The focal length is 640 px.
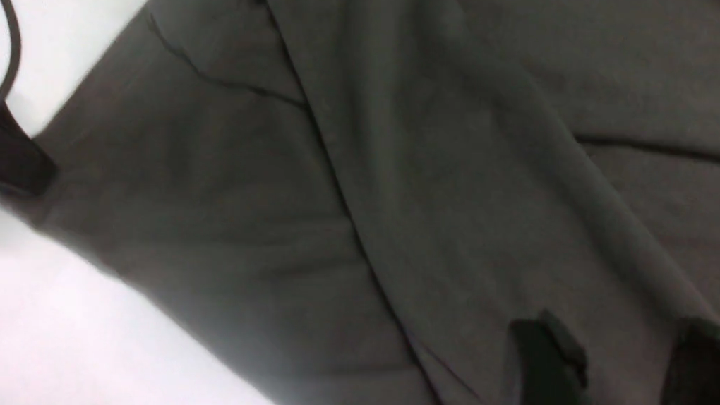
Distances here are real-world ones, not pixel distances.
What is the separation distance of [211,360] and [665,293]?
0.260m

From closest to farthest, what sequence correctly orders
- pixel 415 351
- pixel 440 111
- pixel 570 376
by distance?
pixel 570 376
pixel 415 351
pixel 440 111

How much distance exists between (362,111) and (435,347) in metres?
0.164

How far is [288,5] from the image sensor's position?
466 mm

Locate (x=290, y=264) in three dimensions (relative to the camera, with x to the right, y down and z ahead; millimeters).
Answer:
(-41, 37, 381)

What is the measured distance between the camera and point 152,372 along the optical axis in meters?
0.364

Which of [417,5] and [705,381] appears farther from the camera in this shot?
[417,5]

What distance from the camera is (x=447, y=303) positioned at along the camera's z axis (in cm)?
36.6

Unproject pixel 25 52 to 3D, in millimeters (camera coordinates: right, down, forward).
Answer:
(-236, -106, 459)

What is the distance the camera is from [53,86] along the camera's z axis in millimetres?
446

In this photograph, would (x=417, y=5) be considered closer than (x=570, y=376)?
No

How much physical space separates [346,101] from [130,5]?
0.593 ft

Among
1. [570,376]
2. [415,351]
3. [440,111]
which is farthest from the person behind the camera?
[440,111]

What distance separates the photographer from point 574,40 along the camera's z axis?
1.453ft

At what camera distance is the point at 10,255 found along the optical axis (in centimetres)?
39.7

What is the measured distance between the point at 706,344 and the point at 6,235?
409 mm

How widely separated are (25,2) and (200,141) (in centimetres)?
18.7

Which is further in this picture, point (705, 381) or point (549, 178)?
point (549, 178)

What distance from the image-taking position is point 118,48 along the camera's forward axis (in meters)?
0.456

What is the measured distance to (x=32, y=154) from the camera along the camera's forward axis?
0.383 metres

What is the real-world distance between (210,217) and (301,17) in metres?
0.164

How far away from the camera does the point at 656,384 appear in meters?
0.340

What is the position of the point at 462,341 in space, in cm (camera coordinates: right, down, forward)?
(5.7, 7.7, 35.6)
